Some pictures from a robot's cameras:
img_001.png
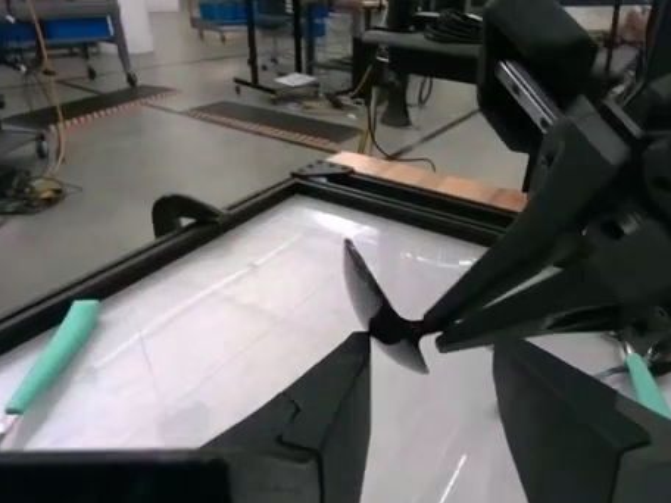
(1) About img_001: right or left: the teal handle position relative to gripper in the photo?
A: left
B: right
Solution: A
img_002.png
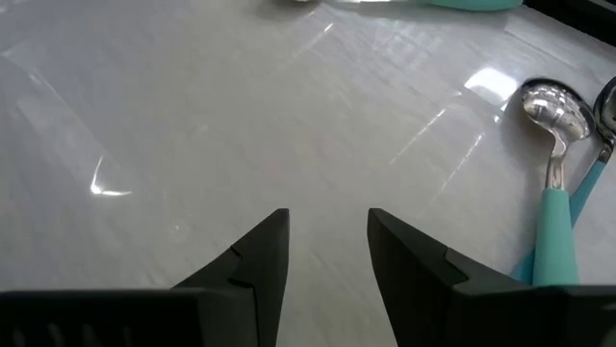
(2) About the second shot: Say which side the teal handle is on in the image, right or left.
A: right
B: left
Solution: A
